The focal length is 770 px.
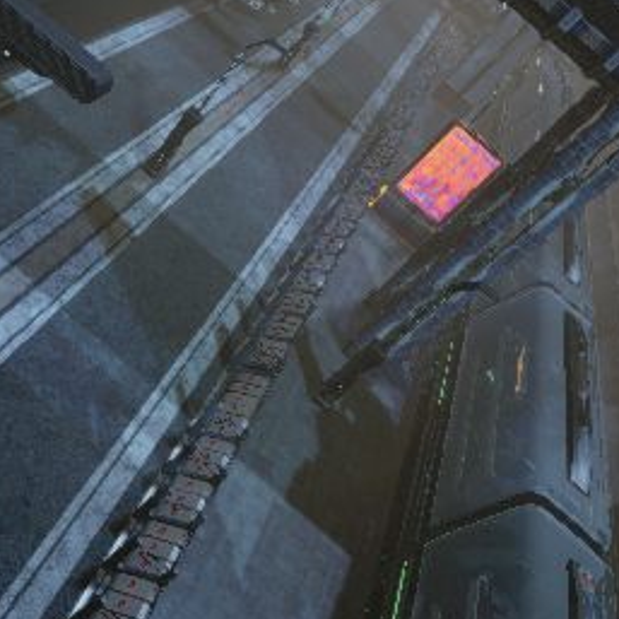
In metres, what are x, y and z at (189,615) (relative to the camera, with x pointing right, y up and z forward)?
(-2.25, -5.43, 15.45)

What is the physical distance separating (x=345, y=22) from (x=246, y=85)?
14193 millimetres

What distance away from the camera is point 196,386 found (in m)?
18.7

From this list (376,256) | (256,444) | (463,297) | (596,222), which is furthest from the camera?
(596,222)

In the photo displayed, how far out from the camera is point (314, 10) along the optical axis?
1520 inches

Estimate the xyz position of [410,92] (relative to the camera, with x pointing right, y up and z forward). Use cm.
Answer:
(523, 1136, 3859)

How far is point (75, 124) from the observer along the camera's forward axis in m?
21.3

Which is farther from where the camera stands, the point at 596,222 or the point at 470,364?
the point at 596,222

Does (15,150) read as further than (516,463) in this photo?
Yes

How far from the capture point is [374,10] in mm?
44868

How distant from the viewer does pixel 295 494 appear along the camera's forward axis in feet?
61.5

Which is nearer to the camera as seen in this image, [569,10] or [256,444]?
[569,10]

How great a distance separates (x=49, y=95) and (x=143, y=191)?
3.97 meters

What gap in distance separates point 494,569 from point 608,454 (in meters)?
16.1

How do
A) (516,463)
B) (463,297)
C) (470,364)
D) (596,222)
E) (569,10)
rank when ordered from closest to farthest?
(569,10) → (516,463) → (463,297) → (470,364) → (596,222)

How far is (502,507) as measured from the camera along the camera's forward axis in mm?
16488

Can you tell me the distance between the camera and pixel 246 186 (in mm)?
24903

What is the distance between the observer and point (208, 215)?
74.5 ft

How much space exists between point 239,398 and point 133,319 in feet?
10.3

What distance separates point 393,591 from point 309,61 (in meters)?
24.2

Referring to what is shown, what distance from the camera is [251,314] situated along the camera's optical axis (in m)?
21.4

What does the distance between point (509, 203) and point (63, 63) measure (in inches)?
432

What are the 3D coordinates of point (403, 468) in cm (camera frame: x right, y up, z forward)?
(242, -390, 2135)
